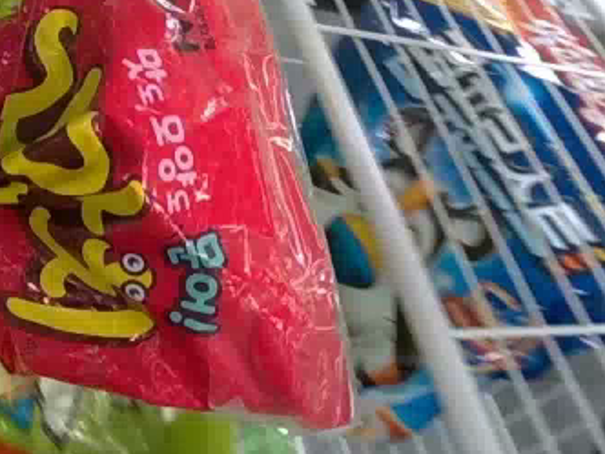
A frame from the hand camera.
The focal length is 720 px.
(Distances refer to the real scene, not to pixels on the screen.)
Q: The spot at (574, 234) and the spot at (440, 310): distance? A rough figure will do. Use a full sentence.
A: The distance of the spot at (574, 234) from the spot at (440, 310) is about 8 inches.
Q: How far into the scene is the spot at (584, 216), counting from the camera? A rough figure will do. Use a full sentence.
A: The z-distance from the camera to the spot at (584, 216) is 16 inches.
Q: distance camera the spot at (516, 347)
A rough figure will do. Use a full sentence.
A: The z-distance from the camera to the spot at (516, 347) is 16 inches.
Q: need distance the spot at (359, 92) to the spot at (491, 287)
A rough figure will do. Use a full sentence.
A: Measured point to point, the spot at (359, 92) and the spot at (491, 287) are 6 inches apart.
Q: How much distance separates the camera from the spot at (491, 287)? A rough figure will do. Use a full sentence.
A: From the viewpoint of this photo, the spot at (491, 287) is 16 inches away.
